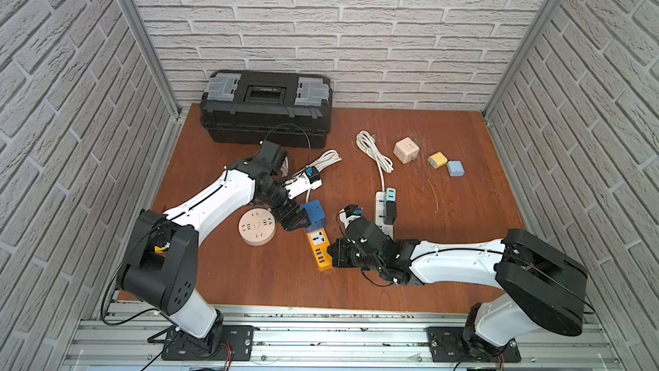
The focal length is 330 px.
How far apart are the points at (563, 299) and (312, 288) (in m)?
0.547
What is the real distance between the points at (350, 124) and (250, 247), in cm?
55.2
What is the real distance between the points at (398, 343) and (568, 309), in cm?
43.9
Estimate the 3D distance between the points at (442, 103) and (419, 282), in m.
0.809
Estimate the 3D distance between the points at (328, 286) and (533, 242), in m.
0.509
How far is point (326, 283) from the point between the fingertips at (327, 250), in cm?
8.2
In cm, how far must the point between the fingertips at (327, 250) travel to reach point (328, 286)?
8.9
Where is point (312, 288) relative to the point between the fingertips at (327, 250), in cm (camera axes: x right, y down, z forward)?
-3.9, 8.8, -2.5
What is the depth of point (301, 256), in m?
0.891
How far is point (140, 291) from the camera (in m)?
0.458
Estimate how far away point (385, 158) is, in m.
1.057
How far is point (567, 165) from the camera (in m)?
0.875
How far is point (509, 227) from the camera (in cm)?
95.4
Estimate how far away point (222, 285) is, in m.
0.842
